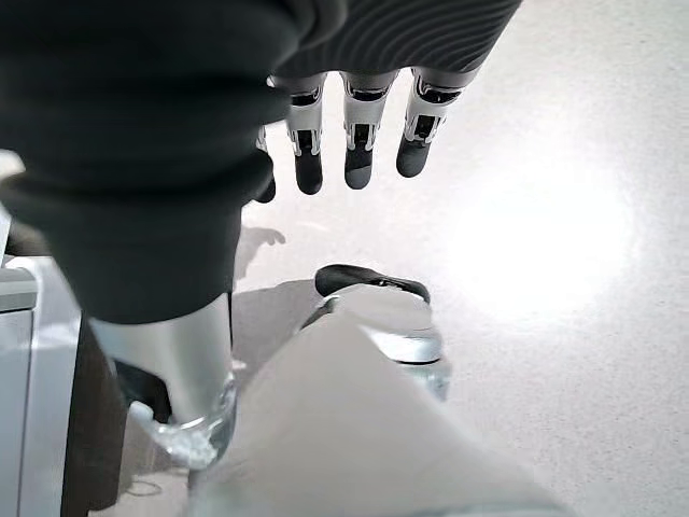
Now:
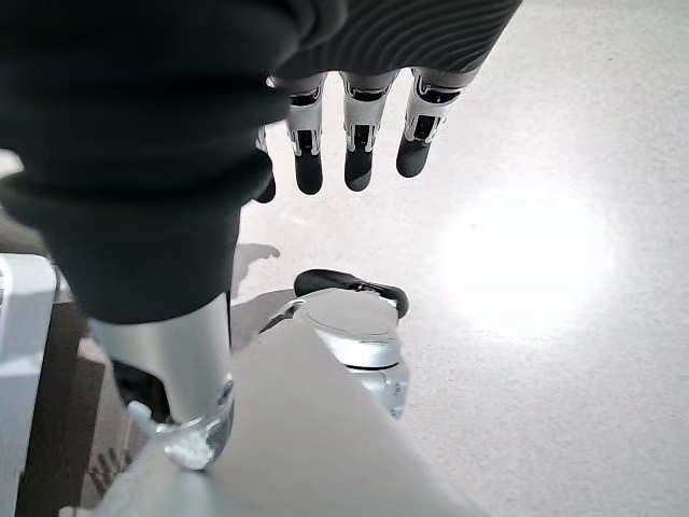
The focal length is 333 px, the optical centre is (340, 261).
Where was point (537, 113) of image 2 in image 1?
[564, 100]
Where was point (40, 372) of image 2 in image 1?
[74, 369]
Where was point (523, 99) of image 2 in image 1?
[549, 85]
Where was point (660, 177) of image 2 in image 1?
out of view
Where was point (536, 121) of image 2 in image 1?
[562, 108]
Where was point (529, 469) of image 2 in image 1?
[550, 458]
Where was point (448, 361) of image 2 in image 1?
[470, 354]
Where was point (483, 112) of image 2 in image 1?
[507, 100]
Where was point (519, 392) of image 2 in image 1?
[541, 385]
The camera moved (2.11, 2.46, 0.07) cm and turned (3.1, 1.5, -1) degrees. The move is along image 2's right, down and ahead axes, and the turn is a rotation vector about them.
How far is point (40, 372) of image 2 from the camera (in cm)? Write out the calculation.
Same point in image 1: (74, 369)
Lens distortion: small
With the camera's turn undone = (74, 369) rotated by (-3.1, -1.5, 1) degrees = (52, 387)
Parallax in y = 387 - 372 = 15 px
Pixels from centre = 387 - 261 = 126 px
Depth = (focal length * move down - pixels from centre * move ahead) / parallax = (333 * 2.46 - 126 * 0.07) / 15 = (819.18 - 8.82) / 15 = 810.36 / 15 = 54.0 cm
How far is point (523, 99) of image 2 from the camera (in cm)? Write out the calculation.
Same point in image 1: (549, 85)
Lens distortion: small
With the camera's turn undone = (549, 85) rotated by (-3.1, -1.5, 1) degrees = (535, 113)
Parallax in y = 113 - 99 = 14 px
Pixels from centre = 113 - 261 = -148 px
Depth = (focal length * move down - pixels from centre * move ahead) / parallax = (333 * 2.46 - (-148) * 0.07) / 14 = (819.18 - (-10.36)) / 14 = 829.54 / 14 = 59.3 cm
